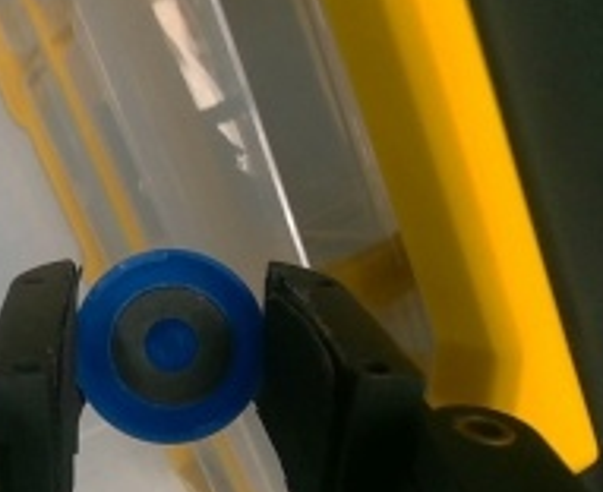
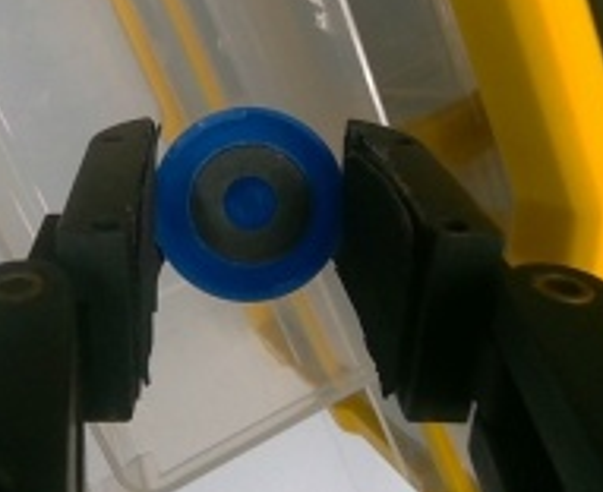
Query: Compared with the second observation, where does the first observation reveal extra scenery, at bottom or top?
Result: top
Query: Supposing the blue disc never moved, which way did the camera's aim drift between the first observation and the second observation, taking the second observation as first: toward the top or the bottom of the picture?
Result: the top
